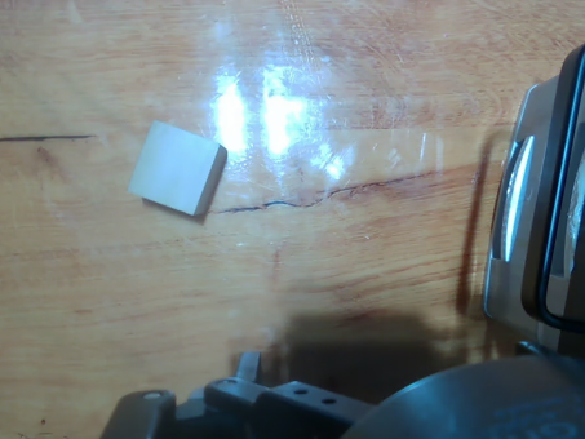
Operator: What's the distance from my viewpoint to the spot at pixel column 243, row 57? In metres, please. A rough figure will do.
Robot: Close to 0.42 m.
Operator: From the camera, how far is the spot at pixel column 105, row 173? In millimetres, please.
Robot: 424 mm from the camera.
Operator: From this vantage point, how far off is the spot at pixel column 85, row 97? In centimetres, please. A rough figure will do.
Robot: 42 cm.
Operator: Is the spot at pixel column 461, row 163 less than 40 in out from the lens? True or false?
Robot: True
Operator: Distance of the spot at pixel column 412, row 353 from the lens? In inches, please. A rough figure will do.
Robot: Approximately 17 in.
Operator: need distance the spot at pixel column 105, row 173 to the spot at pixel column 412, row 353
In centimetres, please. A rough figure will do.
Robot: Around 26 cm, point to point.
